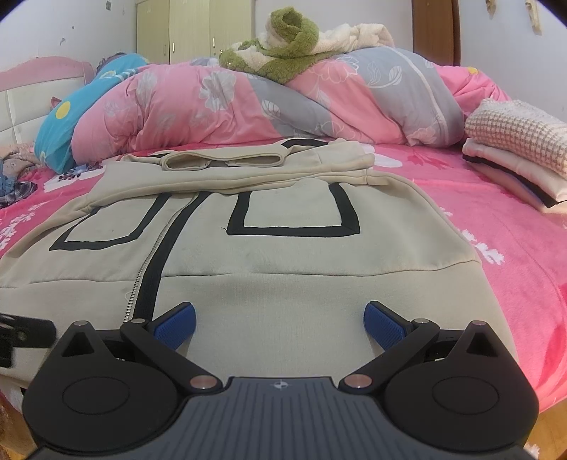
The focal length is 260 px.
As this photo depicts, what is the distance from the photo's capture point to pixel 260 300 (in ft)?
0.495

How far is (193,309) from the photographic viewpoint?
0.431 feet

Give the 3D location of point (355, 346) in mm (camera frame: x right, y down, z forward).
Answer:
(38, 53, 126)

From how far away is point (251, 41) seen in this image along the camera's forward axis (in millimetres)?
555

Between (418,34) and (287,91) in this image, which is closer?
(287,91)

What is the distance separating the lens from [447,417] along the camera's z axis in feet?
0.126

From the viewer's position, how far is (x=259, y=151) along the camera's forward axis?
41.5 centimetres

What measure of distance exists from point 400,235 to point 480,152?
44.9 centimetres

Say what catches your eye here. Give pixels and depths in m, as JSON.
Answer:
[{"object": "zipper", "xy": [142, 280], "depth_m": 0.163}]

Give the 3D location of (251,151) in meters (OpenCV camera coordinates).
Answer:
(-0.049, -0.153, 0.425)

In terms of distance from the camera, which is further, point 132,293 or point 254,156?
point 254,156

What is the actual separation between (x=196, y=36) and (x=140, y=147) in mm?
1828

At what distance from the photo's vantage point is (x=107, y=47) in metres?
1.229

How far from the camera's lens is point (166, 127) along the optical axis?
521 mm

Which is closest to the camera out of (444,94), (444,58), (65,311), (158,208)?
(65,311)

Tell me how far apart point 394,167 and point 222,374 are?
0.441 m

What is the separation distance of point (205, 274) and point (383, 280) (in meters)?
0.115

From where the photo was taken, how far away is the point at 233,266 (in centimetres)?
17.5
